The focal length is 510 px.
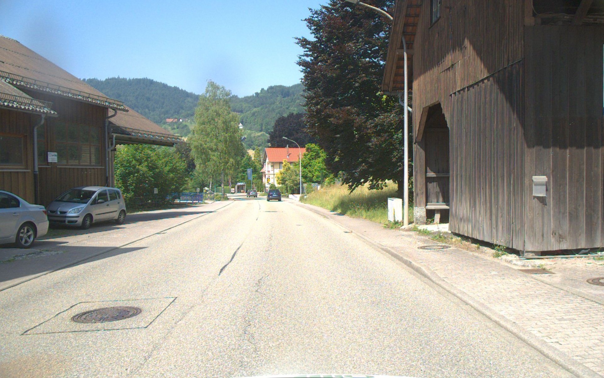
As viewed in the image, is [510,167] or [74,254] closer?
[510,167]

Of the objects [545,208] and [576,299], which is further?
[545,208]

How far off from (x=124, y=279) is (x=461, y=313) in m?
5.48

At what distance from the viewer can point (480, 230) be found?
1160cm

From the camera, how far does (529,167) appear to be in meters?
9.37

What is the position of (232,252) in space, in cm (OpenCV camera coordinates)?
(-176, 149, 1196)

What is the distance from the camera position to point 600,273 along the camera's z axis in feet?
26.8

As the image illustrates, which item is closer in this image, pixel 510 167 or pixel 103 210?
pixel 510 167

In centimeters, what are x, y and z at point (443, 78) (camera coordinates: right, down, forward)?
(383, -287, 1424)

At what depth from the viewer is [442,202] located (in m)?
17.7

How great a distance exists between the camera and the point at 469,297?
7069mm

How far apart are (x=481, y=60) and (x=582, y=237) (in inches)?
171

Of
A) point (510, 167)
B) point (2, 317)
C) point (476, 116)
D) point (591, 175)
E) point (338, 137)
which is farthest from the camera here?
point (338, 137)

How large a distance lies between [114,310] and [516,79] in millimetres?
7984

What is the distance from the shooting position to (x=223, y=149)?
249 ft

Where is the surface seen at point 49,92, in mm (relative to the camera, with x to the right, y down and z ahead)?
(-10182, -3514, 20071)

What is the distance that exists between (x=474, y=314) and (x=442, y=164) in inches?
466

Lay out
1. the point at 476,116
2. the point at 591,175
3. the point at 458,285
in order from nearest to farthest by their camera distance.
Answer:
the point at 458,285, the point at 591,175, the point at 476,116

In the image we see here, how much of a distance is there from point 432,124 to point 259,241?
7433mm

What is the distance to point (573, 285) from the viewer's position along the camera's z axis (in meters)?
7.46

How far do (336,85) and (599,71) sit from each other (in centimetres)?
1580

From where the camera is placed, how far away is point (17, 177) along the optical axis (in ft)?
53.0

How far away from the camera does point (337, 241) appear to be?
14813mm
